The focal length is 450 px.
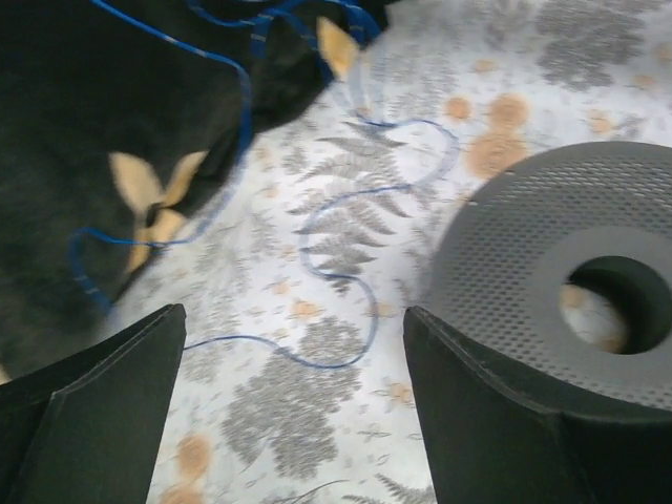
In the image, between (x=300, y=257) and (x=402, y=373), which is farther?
(x=300, y=257)

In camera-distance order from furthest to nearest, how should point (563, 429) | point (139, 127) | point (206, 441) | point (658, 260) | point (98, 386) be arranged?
point (206, 441), point (139, 127), point (658, 260), point (98, 386), point (563, 429)

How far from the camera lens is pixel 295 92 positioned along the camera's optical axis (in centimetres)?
40.2

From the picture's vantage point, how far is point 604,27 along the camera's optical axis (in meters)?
0.385

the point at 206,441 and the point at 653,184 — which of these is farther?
the point at 206,441

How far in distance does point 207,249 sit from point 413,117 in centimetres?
21.3

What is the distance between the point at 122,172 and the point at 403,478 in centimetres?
28.7

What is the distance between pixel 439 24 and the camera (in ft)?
1.375

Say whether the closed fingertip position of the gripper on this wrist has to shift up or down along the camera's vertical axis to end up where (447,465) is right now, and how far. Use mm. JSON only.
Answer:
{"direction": "down", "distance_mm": 30}

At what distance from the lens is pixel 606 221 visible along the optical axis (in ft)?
0.889

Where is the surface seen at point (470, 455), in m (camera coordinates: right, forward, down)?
(0.028, 0.095, 0.042)

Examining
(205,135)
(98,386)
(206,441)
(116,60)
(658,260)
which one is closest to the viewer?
(98,386)

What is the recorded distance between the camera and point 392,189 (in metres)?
0.377

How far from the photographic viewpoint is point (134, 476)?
0.334ft

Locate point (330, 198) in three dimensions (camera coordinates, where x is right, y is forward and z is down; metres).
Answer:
(-0.006, 0.385, -0.045)

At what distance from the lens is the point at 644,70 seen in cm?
36.6

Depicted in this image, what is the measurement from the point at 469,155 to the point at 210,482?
12.78 inches

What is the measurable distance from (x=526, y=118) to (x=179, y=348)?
338 mm

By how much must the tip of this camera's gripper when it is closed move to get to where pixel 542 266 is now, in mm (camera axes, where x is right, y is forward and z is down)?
(132, 122, -12)

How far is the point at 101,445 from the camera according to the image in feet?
0.276

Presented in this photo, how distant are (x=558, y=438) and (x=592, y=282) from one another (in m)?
0.292

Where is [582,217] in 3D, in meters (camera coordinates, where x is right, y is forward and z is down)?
(0.143, 0.275, -0.020)

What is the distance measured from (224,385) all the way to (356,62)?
0.310 m

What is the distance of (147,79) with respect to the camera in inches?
11.88

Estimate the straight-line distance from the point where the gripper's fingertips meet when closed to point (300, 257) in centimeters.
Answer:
22.6

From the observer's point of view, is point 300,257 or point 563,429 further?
point 300,257

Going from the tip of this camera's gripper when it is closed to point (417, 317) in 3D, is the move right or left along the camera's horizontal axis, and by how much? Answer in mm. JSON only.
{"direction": "right", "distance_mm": 38}
